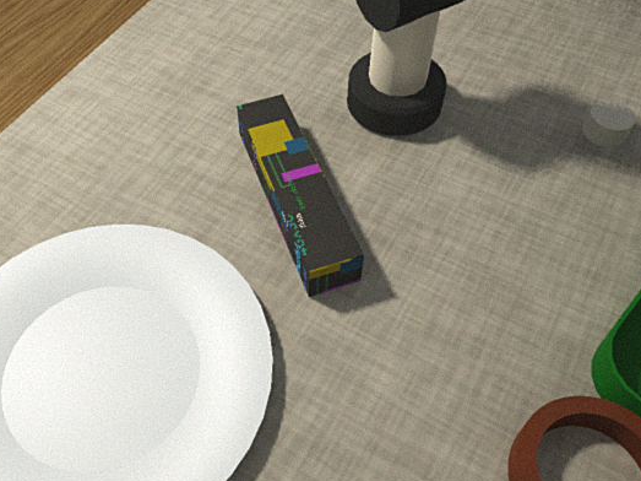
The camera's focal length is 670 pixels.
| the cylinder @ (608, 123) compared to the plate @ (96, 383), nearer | plate |
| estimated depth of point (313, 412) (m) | 0.48 |
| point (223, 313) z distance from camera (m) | 0.51 |
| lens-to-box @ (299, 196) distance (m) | 0.54 |
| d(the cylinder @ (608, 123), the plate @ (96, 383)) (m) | 0.49 |
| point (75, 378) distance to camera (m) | 0.48 |
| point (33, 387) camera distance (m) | 0.48 |
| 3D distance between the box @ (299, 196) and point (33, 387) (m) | 0.25 |
